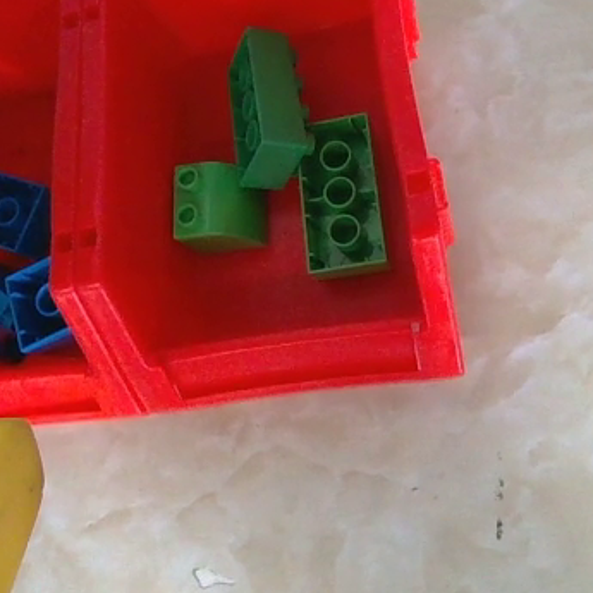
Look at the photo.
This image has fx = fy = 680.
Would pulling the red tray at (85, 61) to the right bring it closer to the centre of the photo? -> Yes.
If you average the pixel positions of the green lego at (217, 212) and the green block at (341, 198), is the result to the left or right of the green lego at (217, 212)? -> Right.
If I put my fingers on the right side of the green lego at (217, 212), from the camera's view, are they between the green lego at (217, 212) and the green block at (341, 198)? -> Yes.
